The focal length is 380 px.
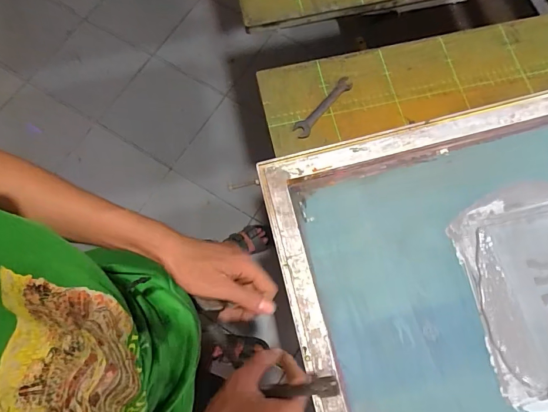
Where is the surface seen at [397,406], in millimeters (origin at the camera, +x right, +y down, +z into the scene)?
(150, 243, 457)

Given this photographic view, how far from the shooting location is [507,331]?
479 mm

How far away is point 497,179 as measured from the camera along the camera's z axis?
1.733 ft

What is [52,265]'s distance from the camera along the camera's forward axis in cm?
31.4

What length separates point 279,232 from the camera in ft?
1.653

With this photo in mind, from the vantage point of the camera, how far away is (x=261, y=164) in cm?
53.0

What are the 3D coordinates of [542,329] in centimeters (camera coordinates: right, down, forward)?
(33.8, 15.5, 47.4)

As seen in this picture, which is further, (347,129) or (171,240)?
(347,129)

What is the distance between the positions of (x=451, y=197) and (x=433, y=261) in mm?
93

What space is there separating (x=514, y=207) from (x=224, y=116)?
1406 millimetres

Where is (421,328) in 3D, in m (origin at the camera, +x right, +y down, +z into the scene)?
(0.187, 0.155, 0.479)

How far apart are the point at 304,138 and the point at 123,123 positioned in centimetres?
151.7

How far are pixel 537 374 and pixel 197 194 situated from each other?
1.318 m

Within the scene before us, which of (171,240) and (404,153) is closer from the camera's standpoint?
(171,240)

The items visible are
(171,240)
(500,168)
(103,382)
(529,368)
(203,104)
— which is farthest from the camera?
(203,104)

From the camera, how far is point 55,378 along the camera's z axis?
0.928 feet

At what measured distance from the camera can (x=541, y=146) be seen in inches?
21.22

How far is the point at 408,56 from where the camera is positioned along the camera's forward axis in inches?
23.95

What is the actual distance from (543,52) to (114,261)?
0.757m

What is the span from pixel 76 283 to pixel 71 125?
5.606 ft

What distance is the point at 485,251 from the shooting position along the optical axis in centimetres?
50.3

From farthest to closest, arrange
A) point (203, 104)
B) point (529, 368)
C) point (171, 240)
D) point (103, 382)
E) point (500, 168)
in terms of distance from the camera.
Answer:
1. point (203, 104)
2. point (500, 168)
3. point (529, 368)
4. point (171, 240)
5. point (103, 382)

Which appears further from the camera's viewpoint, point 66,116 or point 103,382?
point 66,116
